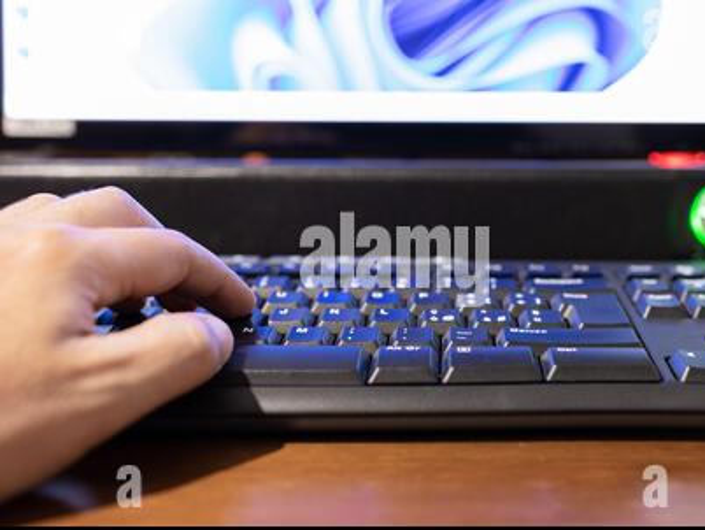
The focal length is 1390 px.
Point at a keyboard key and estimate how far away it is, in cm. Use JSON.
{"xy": [299, 365], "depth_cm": 47.8}
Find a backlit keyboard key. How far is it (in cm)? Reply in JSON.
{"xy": [567, 337], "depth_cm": 49.6}
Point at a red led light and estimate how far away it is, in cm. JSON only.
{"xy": [679, 160], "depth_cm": 65.9}
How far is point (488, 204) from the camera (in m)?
0.656
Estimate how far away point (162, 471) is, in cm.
45.0
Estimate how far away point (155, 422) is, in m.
0.464
